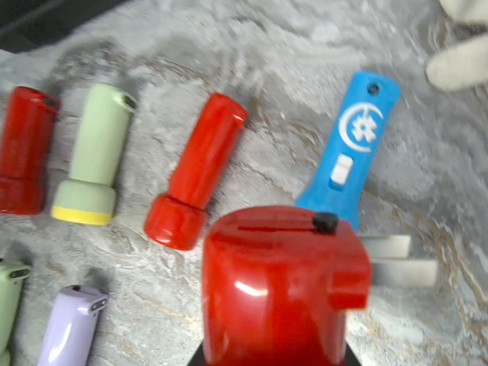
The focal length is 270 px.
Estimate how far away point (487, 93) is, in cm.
20.0
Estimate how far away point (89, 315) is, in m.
0.239
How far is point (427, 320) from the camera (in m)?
0.195
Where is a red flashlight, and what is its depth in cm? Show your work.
Position in the image: (174, 223)
Endpoints: (164, 245), (231, 99)
Size in the image = sqrt((231 - 164)**2 + (245 - 99)**2) = 161 px
Actual size ~ 12.0 cm
Depth = focal length * actual size / size in the image = 270 * 12.0 / 161 = 20.1 cm
